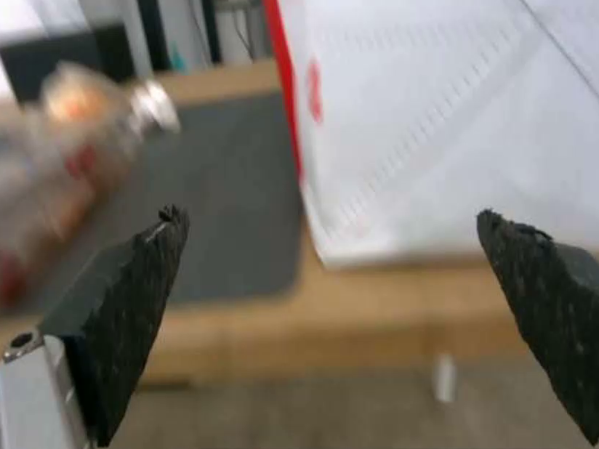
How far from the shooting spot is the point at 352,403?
43.48 inches

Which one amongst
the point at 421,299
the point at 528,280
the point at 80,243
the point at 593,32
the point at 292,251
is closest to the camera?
the point at 528,280

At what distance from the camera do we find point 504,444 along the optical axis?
0.96 meters

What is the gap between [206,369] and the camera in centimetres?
19.7

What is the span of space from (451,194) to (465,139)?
22 mm

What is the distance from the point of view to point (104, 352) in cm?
8.0

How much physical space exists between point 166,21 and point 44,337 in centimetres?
128.9

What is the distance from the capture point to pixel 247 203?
29.3 cm

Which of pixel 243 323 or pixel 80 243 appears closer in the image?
pixel 243 323

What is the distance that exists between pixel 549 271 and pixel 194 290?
18.5 centimetres

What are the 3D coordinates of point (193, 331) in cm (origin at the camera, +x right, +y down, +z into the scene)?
(-5.8, 4.4, 19.5)

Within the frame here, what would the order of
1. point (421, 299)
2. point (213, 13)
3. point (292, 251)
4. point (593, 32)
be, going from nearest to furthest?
point (593, 32) < point (421, 299) < point (292, 251) < point (213, 13)

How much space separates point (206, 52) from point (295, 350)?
1.48m

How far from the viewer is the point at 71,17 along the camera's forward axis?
27.90 inches

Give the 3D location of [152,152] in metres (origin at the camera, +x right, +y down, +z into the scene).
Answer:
(-0.172, -0.063, 0.417)

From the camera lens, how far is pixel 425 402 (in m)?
1.08

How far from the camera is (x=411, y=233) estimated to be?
0.19 metres

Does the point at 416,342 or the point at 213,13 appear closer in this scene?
the point at 416,342

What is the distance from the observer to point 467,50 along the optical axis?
0.521 ft

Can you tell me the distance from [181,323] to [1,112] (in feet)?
2.58

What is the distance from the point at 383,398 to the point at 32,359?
1150mm

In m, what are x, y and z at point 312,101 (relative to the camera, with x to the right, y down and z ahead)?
(0.007, -0.049, 0.187)
